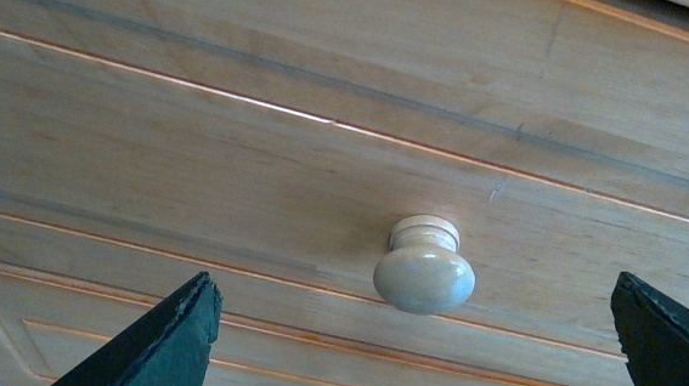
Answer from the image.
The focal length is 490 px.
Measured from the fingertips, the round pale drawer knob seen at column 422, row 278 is 1.7 cm away.
